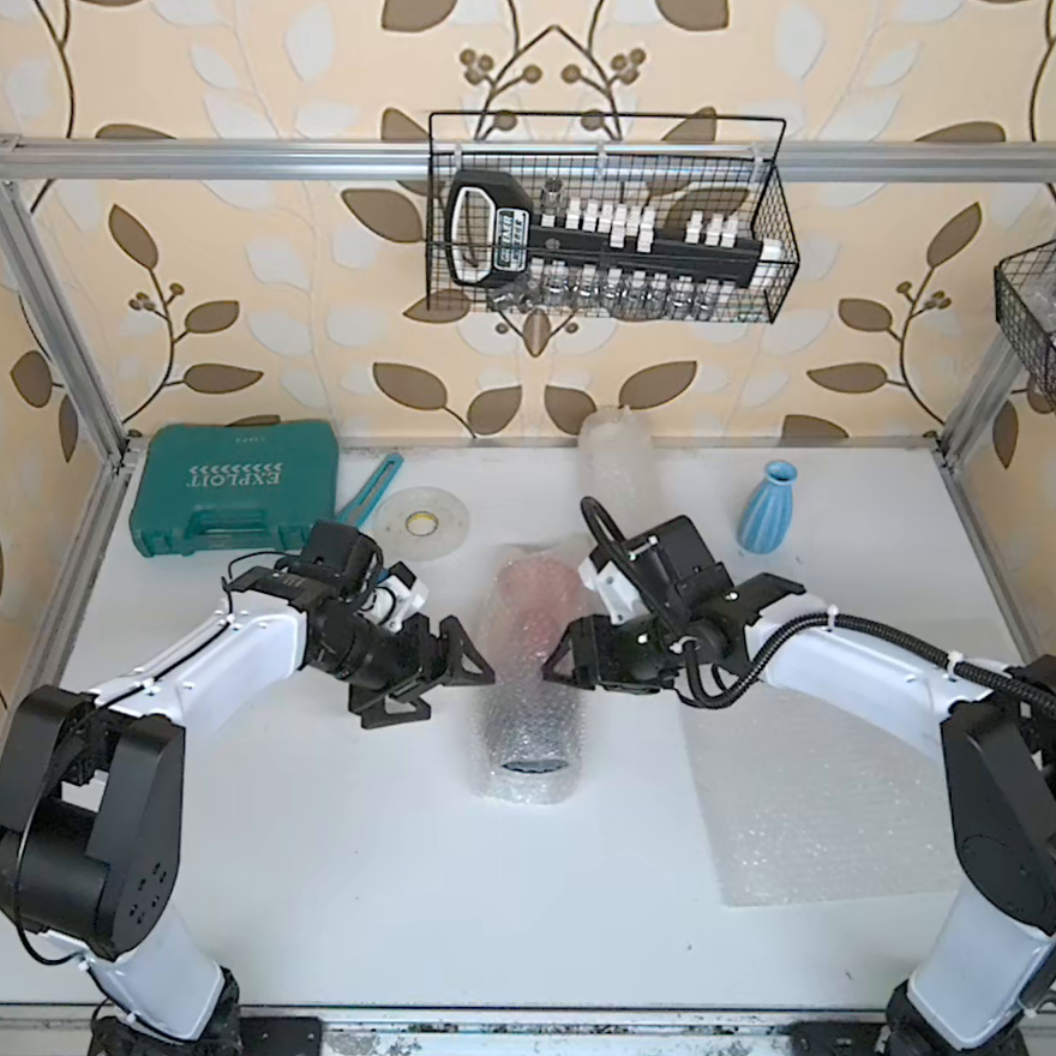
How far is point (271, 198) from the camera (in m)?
0.98
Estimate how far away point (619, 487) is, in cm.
108.0
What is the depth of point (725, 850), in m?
0.87
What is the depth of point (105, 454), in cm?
125.5
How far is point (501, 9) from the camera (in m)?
0.83
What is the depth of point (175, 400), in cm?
120.8
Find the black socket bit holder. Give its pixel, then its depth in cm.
(497, 231), 85.7 cm
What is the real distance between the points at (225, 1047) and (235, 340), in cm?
79.0
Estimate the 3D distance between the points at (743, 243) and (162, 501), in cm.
74.6
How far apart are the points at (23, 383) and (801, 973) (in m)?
1.05
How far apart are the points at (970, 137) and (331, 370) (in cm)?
77.3
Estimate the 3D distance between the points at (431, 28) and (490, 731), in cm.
67.8
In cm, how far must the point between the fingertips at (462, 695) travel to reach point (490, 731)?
4.5
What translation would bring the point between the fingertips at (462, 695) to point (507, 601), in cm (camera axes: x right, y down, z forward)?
4.7, -8.5, 9.0
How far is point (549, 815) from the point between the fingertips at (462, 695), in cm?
15.7
